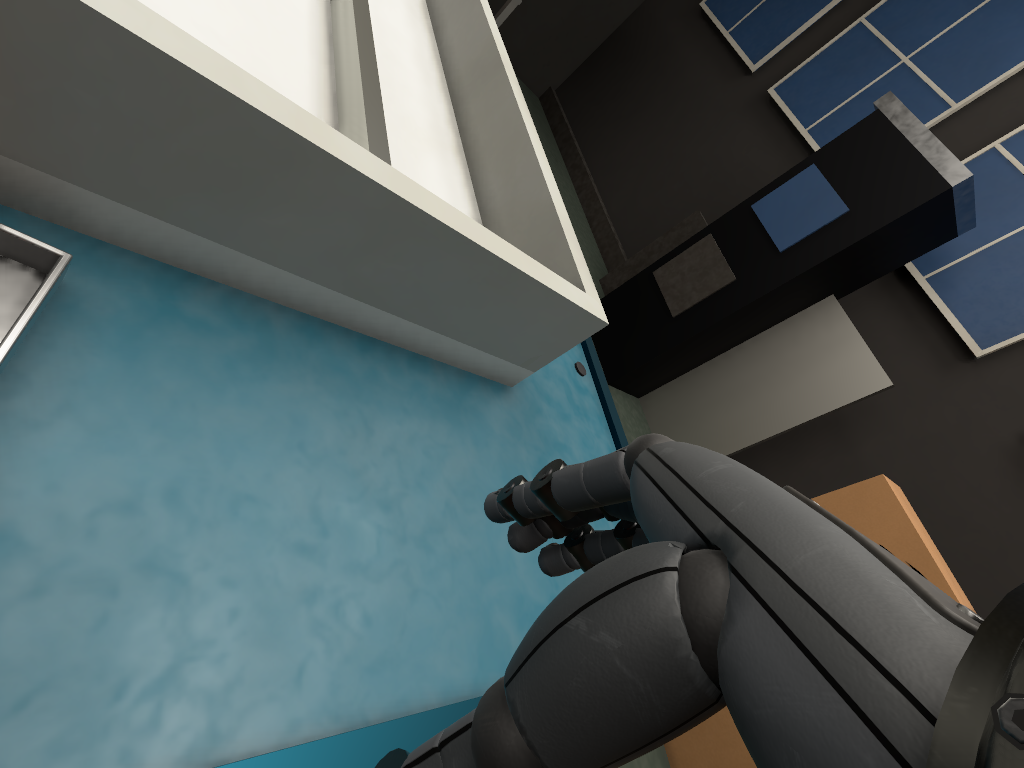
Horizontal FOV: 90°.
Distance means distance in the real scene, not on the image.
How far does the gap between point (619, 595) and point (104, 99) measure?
422 millimetres

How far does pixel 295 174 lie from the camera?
0.391 m

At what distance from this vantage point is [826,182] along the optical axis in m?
2.653

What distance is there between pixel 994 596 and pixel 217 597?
11.306 ft

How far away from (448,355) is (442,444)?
12.2cm

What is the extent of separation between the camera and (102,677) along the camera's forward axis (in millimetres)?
286

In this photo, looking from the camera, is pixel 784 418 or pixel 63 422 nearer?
pixel 63 422

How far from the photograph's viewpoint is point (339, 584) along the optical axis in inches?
16.26

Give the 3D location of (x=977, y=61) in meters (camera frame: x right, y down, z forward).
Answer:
(2.760, -1.912, 3.028)

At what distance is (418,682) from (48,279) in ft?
1.306

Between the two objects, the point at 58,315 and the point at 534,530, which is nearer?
the point at 534,530

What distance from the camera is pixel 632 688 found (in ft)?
0.231

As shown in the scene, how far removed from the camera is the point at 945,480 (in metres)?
2.712

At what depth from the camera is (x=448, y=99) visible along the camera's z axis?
1000 mm

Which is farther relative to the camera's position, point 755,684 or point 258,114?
point 258,114

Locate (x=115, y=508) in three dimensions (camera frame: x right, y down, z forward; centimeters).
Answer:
(-25.4, 8.0, 32.8)

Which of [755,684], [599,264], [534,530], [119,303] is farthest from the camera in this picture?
[599,264]

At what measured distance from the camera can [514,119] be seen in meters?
0.849

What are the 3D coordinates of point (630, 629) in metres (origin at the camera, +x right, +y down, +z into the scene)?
(0.017, 0.035, 0.072)

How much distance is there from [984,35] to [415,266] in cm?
432.4

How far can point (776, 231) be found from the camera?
276.6 cm

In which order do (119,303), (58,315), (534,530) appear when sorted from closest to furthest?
(534,530), (58,315), (119,303)

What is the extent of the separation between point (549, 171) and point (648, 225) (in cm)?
392.9
